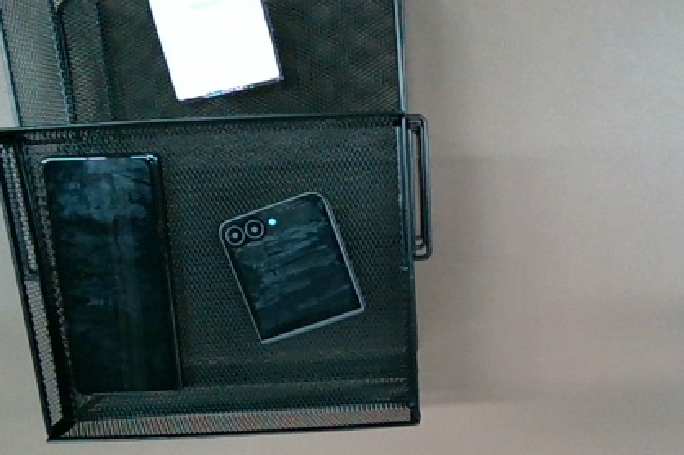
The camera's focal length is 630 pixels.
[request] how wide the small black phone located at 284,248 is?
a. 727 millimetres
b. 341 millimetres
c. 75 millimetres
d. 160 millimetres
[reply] c.
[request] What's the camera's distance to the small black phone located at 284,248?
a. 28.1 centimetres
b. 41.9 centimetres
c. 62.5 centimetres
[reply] b.
